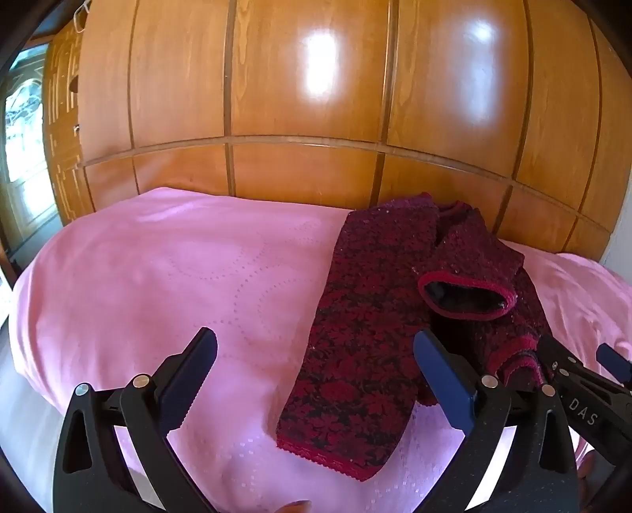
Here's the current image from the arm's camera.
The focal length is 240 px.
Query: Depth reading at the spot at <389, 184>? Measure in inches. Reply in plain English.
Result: I'd estimate 21.2 inches.
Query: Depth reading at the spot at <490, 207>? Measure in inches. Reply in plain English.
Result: I'd estimate 20.3 inches.
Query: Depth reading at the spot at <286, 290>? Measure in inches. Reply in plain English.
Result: I'd estimate 11.5 inches.
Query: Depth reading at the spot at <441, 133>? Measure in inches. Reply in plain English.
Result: I'd estimate 17.5 inches.
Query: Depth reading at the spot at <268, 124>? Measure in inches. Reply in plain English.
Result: I'd estimate 18.7 inches.
